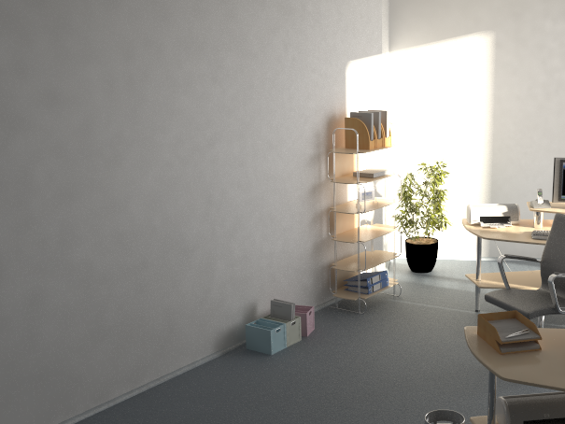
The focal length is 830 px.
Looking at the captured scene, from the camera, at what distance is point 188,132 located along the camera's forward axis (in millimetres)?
5749

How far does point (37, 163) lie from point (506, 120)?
5.00 metres

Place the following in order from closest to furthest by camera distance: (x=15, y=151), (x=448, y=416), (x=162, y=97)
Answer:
(x=448, y=416)
(x=15, y=151)
(x=162, y=97)

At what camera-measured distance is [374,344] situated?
6293 mm

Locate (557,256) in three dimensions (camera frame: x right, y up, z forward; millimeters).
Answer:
(1934, -311, 5693)

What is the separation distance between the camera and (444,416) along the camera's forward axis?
431 centimetres

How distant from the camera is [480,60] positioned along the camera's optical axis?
8155 mm

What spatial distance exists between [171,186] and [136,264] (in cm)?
58

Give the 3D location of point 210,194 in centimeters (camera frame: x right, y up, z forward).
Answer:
(-51, 12, 598)

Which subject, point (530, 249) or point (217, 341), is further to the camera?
point (530, 249)

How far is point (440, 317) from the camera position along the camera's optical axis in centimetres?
684

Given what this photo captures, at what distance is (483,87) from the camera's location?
8205mm

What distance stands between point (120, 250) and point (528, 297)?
2.74 metres

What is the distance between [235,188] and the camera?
619 cm

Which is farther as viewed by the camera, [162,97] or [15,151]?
[162,97]

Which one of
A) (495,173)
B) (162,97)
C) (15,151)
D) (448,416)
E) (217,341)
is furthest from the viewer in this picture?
(495,173)

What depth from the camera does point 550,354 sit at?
159 inches

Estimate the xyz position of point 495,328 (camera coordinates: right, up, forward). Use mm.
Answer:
(1085, -592, 4131)

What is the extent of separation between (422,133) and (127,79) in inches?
155

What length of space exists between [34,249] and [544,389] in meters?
3.33

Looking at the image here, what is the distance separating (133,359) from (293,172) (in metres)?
2.04

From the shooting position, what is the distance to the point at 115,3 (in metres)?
5.17

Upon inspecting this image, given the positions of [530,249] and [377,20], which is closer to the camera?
[377,20]
